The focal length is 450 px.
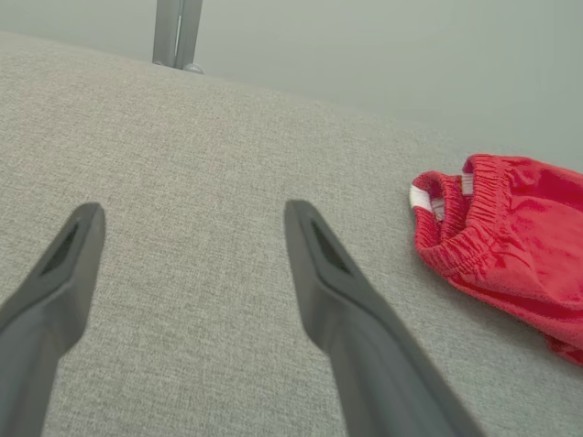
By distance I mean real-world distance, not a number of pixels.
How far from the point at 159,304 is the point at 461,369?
15.1 cm

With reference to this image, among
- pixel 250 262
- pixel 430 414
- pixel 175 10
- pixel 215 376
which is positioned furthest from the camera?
pixel 175 10

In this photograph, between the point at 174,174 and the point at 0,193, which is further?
the point at 174,174

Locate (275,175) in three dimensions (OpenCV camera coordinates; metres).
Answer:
(-0.011, -0.030, 0.320)

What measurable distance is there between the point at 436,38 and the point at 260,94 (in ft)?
1.137

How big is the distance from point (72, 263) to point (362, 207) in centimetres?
25.5

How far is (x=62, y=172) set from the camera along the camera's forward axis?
0.844 feet

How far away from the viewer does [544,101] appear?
0.714 meters

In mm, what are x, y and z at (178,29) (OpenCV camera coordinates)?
(-161, -277, 625)

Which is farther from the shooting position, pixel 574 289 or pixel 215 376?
pixel 574 289

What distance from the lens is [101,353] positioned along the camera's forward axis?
191 millimetres

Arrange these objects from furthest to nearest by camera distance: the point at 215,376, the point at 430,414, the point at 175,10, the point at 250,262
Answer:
the point at 175,10, the point at 250,262, the point at 215,376, the point at 430,414

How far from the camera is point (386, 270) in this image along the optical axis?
285 mm

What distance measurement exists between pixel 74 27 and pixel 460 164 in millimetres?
555

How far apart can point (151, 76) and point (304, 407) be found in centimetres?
29.6

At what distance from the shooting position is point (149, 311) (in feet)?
0.697

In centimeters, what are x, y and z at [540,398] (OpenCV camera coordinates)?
(11.7, 8.6, 25.8)

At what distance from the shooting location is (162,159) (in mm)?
295

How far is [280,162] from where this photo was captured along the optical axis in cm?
33.4

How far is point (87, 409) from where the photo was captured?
176 mm

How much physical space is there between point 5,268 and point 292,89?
1.833 ft

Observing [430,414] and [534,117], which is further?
[534,117]

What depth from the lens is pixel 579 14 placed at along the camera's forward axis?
0.639 m
